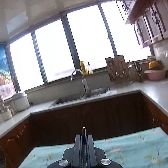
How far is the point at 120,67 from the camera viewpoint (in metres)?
1.521

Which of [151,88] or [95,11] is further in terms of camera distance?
[95,11]

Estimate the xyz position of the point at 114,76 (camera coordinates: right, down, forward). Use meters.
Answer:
(0.390, -0.102, 1.541)

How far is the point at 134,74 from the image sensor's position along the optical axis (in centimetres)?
152.6

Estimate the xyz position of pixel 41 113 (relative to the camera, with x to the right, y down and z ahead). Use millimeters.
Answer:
(-510, 347, 1392)

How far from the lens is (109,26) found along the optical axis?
1.750m

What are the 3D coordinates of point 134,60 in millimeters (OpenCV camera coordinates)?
(745, -373, 1732)

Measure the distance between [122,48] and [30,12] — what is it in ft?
4.806

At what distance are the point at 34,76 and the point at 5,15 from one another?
1.172 m

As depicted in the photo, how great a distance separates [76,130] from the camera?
132.2cm

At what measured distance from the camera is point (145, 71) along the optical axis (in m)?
1.475

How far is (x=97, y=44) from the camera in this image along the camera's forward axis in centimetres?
181.2

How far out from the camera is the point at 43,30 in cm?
192.1

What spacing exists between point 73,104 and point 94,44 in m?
1.012

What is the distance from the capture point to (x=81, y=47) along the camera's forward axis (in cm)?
185.8

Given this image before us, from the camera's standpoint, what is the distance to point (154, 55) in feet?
5.382

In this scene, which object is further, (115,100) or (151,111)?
(115,100)

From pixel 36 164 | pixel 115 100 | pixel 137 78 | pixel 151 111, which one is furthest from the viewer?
pixel 137 78

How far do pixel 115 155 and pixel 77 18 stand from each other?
1.952m

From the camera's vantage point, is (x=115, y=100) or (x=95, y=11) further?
(x=95, y=11)

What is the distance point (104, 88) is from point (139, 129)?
704mm

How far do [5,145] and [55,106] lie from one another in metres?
0.742

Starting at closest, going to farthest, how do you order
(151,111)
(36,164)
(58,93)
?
(36,164)
(151,111)
(58,93)
